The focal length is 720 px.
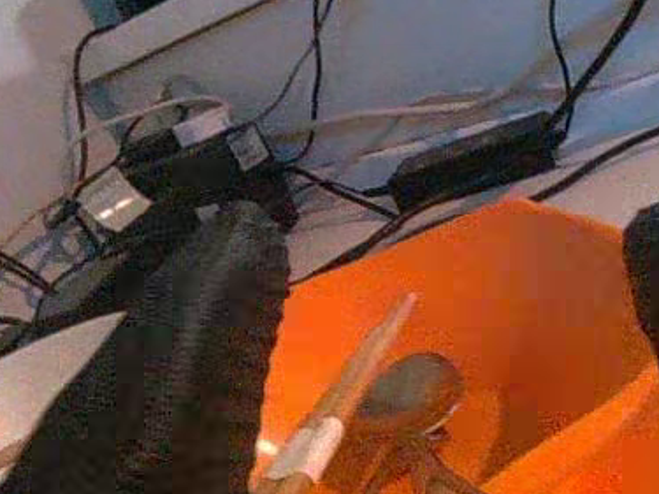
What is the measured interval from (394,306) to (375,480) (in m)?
0.095

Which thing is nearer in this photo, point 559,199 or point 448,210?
point 559,199

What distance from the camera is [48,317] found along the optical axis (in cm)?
43.8

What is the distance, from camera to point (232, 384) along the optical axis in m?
0.081

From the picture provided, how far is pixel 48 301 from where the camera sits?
46.5 centimetres

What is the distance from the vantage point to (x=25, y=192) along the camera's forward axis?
0.728 meters

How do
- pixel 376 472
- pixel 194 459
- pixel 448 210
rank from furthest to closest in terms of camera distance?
1. pixel 448 210
2. pixel 376 472
3. pixel 194 459

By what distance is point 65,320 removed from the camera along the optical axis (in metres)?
0.433

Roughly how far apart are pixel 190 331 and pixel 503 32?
491 millimetres

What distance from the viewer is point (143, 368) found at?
0.233 ft

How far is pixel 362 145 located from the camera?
62.8 cm

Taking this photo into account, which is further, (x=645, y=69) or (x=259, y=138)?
(x=259, y=138)

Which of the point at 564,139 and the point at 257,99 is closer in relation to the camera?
the point at 564,139

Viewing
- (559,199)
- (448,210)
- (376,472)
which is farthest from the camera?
(448,210)

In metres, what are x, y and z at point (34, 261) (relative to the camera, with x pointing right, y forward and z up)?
(-0.270, 0.690, -0.011)

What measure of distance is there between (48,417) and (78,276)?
0.441 m

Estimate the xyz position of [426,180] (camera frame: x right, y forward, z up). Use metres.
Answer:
(0.075, 0.545, 0.052)

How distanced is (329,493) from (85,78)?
0.661 meters

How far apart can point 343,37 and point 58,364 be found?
1.118 ft

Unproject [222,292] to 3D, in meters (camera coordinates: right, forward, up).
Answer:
(-0.012, 0.083, -0.005)

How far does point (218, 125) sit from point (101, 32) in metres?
0.211

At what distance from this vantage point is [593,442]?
14.1 centimetres

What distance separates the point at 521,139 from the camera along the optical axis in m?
0.505
